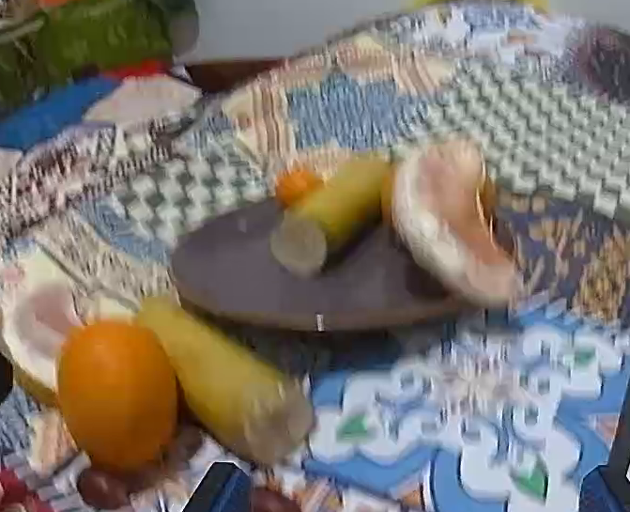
Q: the camera and pixel (x=302, y=68) more than 100 cm apart?
A: No
Q: the camera and pixel (x=584, y=154) more than 20 cm apart?
A: Yes
Q: the camera and pixel (x=238, y=349) more than 32 cm apart?
A: No
Q: the camera and pixel (x=542, y=490) more than 30 cm apart?
A: No
Q: the camera and pixel (x=38, y=45) more than 350 cm apart?
A: No
Q: the camera and pixel (x=332, y=422) more than 51 cm apart?
A: No
